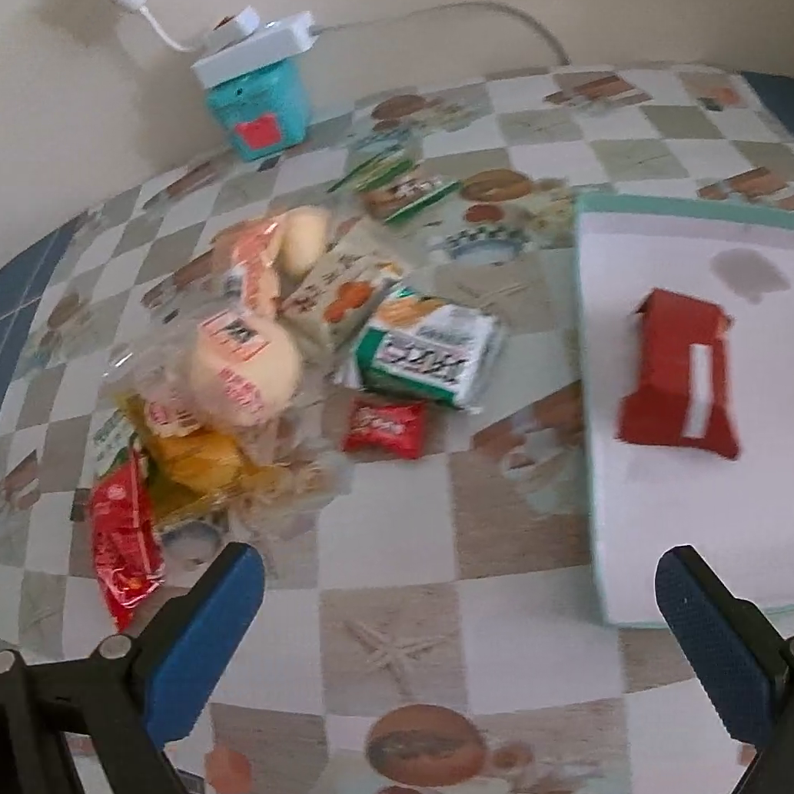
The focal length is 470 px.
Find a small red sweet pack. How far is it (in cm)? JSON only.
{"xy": [387, 426], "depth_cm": 22.4}
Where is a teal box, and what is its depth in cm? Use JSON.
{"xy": [255, 112], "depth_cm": 34.1}
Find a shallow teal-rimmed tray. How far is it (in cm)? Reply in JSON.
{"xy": [792, 581], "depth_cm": 16.9}
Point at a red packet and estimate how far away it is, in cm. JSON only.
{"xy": [678, 377], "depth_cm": 19.5}
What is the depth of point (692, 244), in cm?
26.1
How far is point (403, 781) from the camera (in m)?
0.16
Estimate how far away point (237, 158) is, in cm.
40.6
